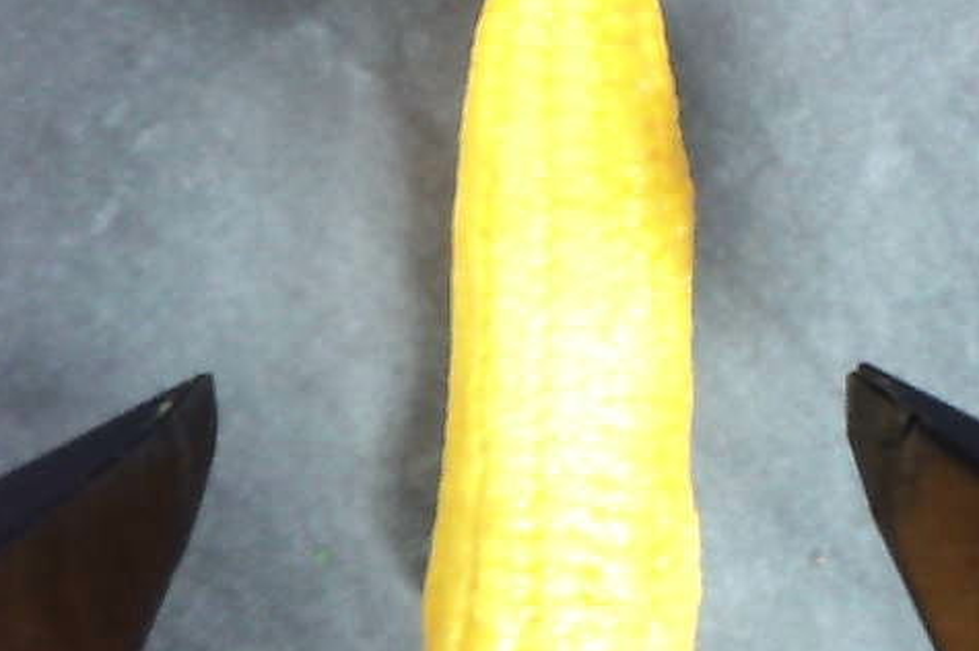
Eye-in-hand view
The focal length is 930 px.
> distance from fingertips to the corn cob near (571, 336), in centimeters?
Something like 1.7 cm.
